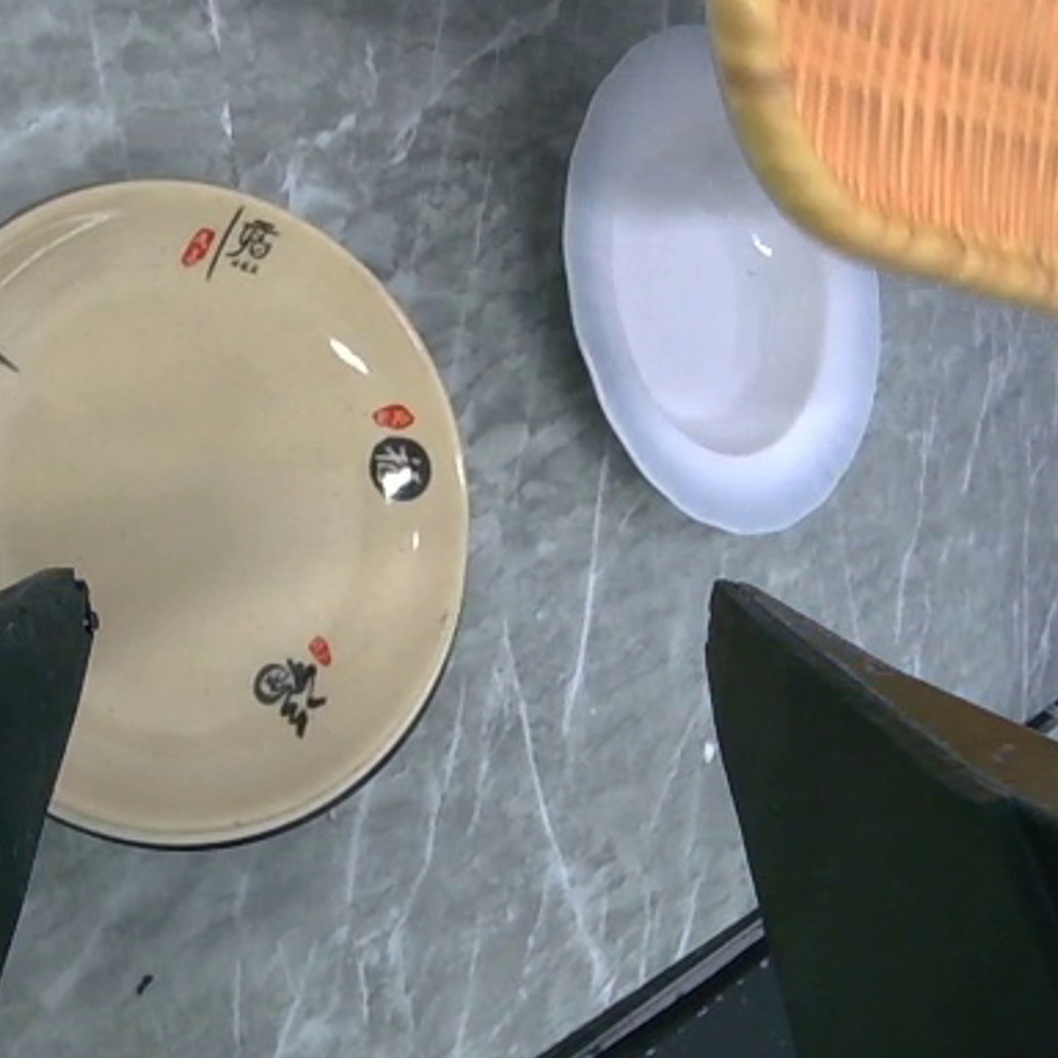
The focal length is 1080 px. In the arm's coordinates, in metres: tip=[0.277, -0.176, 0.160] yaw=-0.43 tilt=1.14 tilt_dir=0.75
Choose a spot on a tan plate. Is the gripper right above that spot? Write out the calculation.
Tan plate: at (155, 395)
Where the gripper would land: (31, 593)
Gap right in the picture ≈ 0.020 m
Gap up in the picture ≈ 0.049 m
Picture right, in the arm's axes = (cos(yaw), sin(yaw)) = (cos(-0.43), sin(-0.43)) = (0.909, -0.417)
Picture up, in the arm's axes = (-sin(yaw), cos(yaw)) = (0.417, 0.909)
Move = gap right × picture right + gap up × picture up = 0.020 × (0.909, -0.417) + 0.049 × (0.417, 0.909) = (0.039, 0.036) m
New position = tip + move = (0.277, -0.176) + (0.039, 0.036) = (0.316, -0.140) m
Distance to move = √(0.039² + 0.036²) = 0.053 m
Lined up (within 0.02 m)? 0.053 ≥ 0.02, so no
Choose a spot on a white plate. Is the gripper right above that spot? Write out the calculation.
White plate: at (731, 334)
Where the gripper would land: (31, 593)
Gap right in the picture ≈ 0.264 m
Gap up in the picture ≈ 0.106 m
Picture right, in the arm's axes = (cos(yaw), sin(yaw)) = (cos(-0.43), sin(-0.43)) = (0.909, -0.417)
Picture up, in the arm's axes = (-sin(yaw), cos(yaw)) = (0.417, 0.909)
Move = gap right × picture right + gap up × picture up = 0.264 × (0.909, -0.417) + 0.106 × (0.417, 0.909) = (0.284, -0.014) m
New position = tip + move = (0.277, -0.176) + (0.284, -0.014) = (0.561, -0.190) m
Distance to move = √(0.284² + (-0.014)²) = 0.284 m
Lined up (within 0.02 m)? 0.284 ≥ 0.02, so no
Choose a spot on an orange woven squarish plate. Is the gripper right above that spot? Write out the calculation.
Orange woven squarish plate: at (1020, 45)
Where the gripper would land: (31, 593)
Gap right in the picture ≈ 0.121 m
Gap up in the picture ≈ 0.108 m
Picture right, in the arm's axes = (cos(yaw), sin(yaw)) = (cos(-0.43), sin(-0.43)) = (0.909, -0.417)
Picture up, in the arm's axes = (-sin(yaw), cos(yaw)) = (0.417, 0.909)
Move = gap right × picture right + gap up × picture up = 0.121 × (0.909, -0.417) + 0.108 × (0.417, 0.909) = (0.155, 0.048) m
New position = tip + move = (0.277, -0.176) + (0.155, 0.048) = (0.432, -0.128) m
Distance to move = √(0.155² + 0.048²) = 0.162 m
Lined up (within 0.02 m)? 0.162 ≥ 0.02, so no
